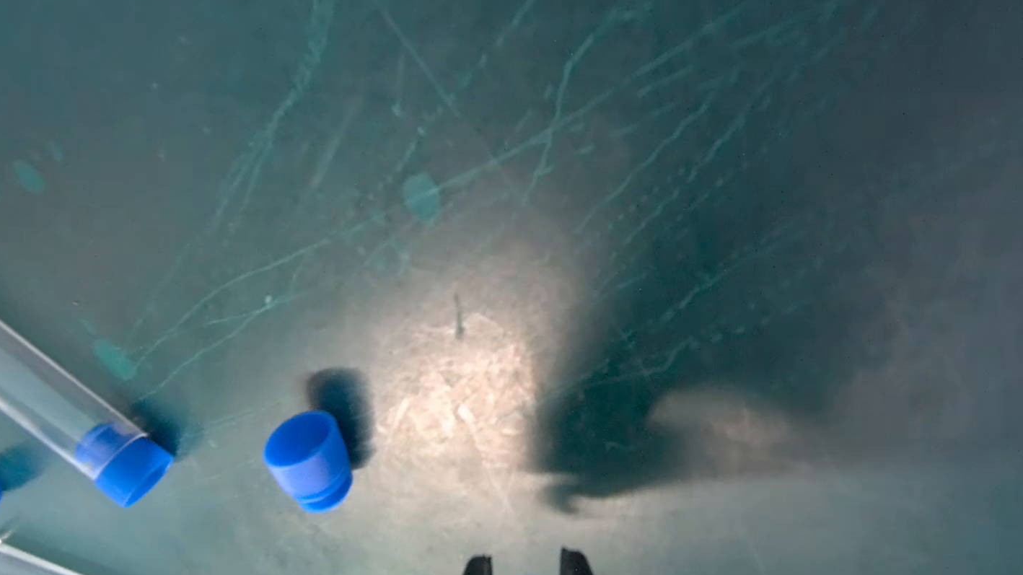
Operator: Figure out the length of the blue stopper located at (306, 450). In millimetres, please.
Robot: 22 mm
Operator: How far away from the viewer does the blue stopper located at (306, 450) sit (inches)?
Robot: 4.1 in
